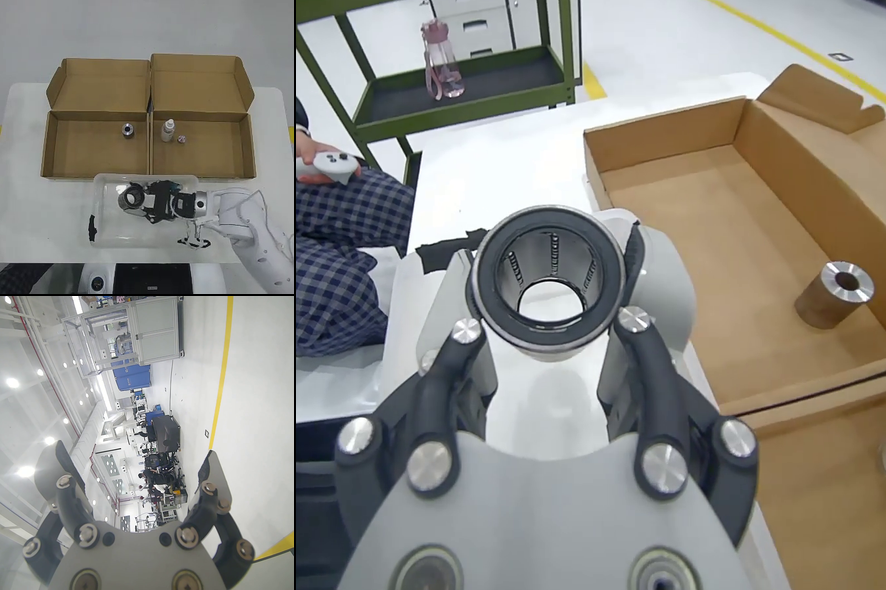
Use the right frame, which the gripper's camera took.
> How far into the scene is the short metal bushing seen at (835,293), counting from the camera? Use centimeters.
22.7
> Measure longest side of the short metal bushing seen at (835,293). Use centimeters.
6.2
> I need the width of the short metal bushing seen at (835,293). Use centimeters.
3.8
